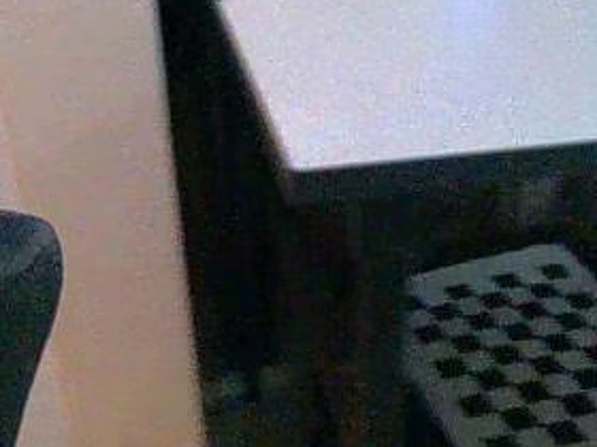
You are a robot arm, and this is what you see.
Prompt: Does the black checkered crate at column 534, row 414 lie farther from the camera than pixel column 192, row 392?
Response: Yes.

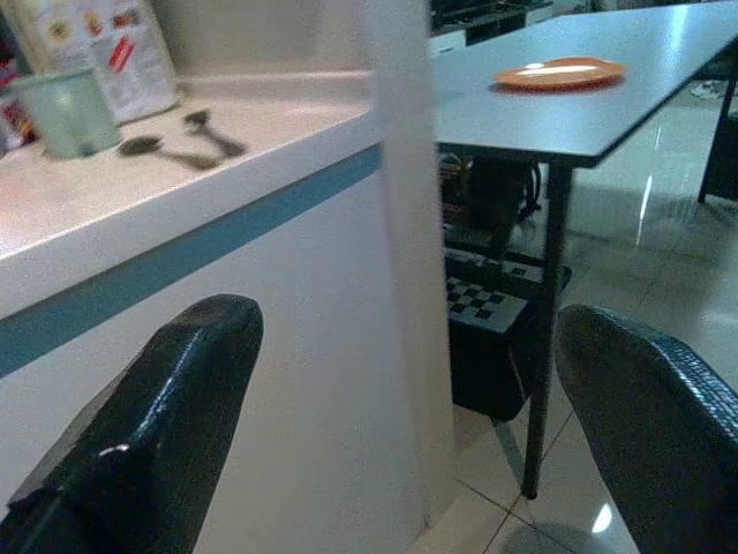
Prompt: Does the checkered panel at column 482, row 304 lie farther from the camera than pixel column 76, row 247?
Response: Yes.

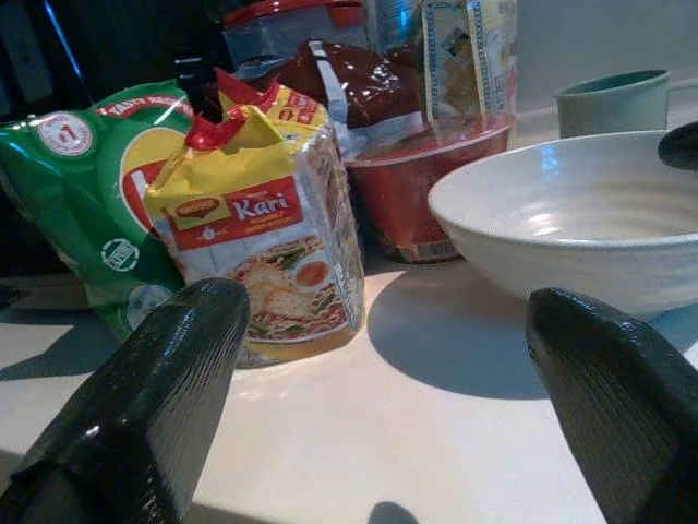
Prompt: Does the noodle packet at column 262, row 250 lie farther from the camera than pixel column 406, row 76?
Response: No.

